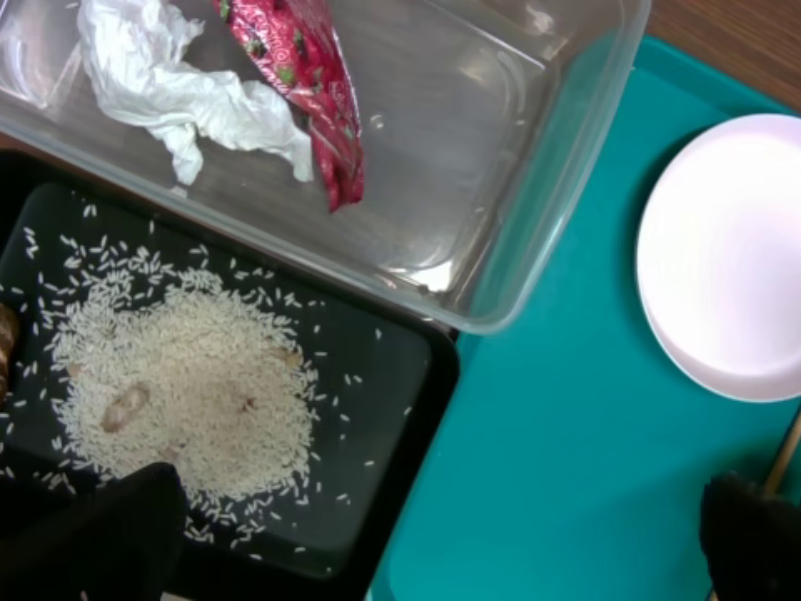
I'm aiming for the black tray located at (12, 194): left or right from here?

left

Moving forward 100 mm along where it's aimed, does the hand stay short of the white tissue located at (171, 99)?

Yes

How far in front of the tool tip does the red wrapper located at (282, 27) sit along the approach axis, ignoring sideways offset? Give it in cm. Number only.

24.5

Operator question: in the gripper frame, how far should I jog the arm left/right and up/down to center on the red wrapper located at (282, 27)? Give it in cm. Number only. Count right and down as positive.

[-8.6, -7.7]

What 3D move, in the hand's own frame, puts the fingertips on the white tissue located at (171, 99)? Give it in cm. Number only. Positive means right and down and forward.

[-13.9, -4.5, 21.7]

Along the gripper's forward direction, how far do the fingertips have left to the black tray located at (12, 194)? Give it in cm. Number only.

21.6

